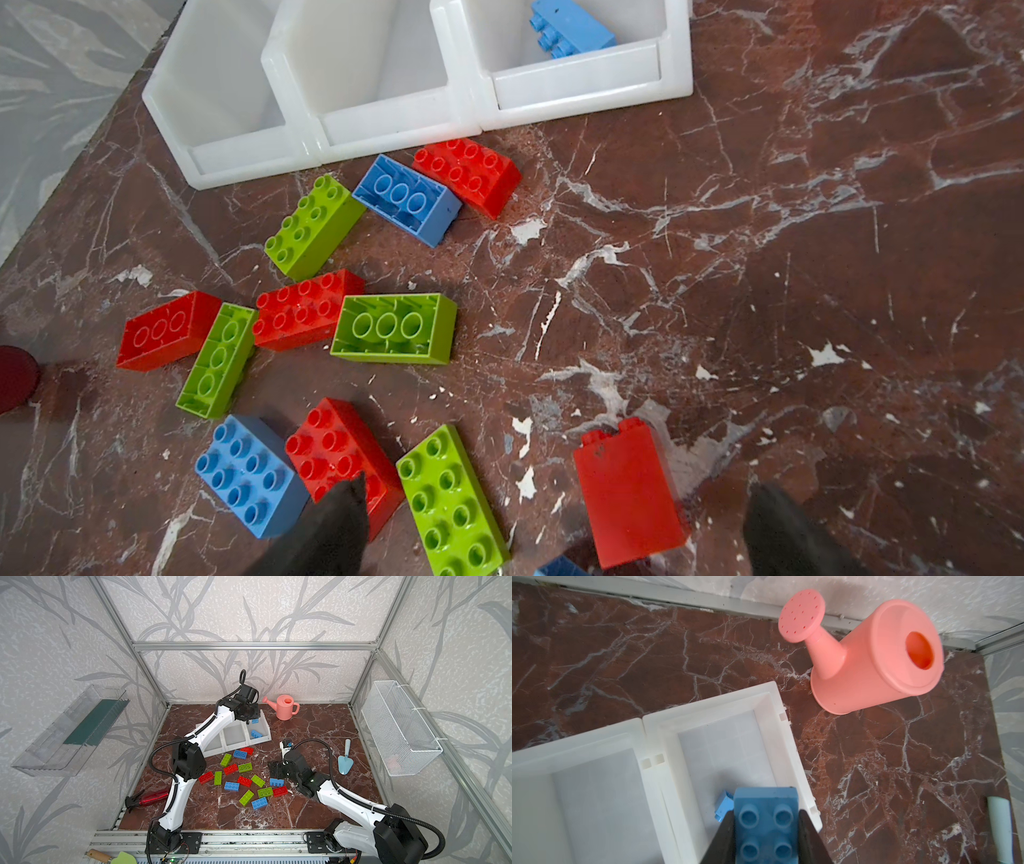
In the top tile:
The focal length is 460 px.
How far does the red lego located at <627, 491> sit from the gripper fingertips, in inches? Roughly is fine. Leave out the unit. 4
